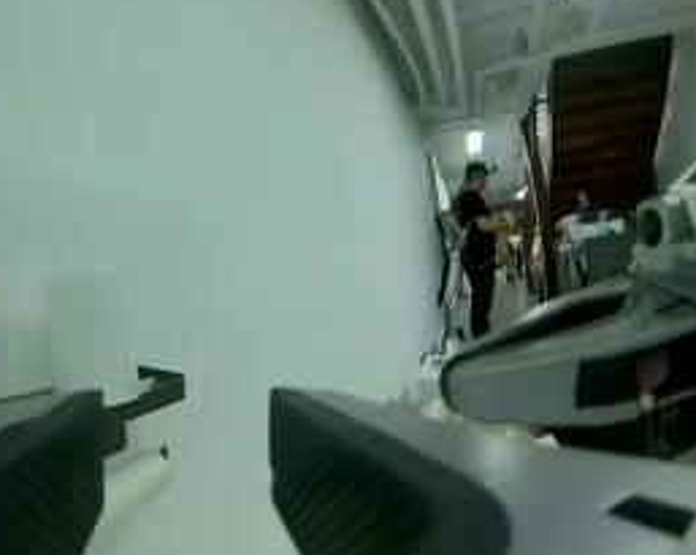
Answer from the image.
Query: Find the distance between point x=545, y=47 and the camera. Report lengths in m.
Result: Somewhere near 3.160 m.
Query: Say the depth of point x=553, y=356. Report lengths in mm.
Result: I'd estimate 168 mm.
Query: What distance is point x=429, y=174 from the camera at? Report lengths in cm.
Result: It's roughly 423.1 cm from the lens.
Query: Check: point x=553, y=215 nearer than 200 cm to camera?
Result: No.
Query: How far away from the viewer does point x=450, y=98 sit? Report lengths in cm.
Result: 353.3 cm.
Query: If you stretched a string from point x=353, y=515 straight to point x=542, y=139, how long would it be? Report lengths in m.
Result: About 5.096 m, straight-line.
